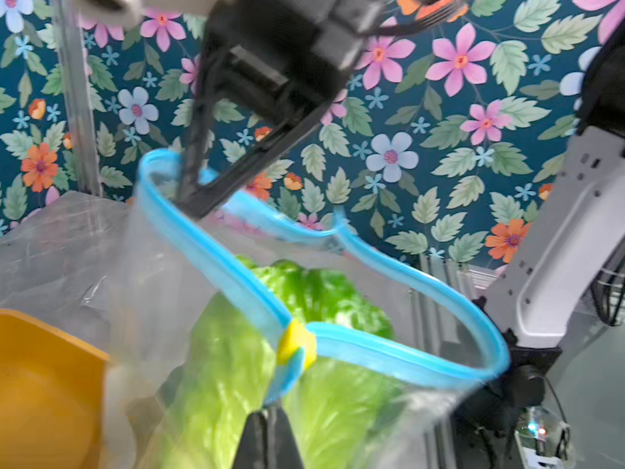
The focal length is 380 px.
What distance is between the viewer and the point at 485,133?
0.63 metres

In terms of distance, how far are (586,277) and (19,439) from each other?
56.5 cm

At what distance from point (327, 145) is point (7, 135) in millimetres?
544

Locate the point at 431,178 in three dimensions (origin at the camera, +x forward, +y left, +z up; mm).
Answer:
(682, -200, 92)

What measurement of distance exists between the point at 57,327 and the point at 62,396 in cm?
11.9

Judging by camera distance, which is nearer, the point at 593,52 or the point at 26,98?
the point at 593,52

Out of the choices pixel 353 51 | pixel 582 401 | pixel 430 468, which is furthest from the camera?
pixel 582 401

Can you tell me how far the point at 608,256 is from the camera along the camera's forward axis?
0.34 metres

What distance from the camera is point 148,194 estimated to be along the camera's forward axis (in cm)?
15.8

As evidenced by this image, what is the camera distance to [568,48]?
552 millimetres

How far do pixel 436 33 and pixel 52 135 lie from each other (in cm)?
69.3

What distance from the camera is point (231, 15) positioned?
0.509ft

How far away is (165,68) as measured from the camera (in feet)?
2.12

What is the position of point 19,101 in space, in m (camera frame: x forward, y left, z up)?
(0.586, 0.496, 0.210)

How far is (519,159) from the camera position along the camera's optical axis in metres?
0.64

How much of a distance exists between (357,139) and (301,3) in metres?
0.54

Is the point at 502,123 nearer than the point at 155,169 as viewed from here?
No

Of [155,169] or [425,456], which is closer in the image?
[155,169]

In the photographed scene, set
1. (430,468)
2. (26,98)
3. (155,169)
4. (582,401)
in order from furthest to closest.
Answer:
(26,98), (582,401), (430,468), (155,169)

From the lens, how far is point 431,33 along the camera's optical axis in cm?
56.9

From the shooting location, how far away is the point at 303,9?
14.0cm

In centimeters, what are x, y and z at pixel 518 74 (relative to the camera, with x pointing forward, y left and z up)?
(57.8, -29.5, 22.0)

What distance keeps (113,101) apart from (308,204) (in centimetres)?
42.5
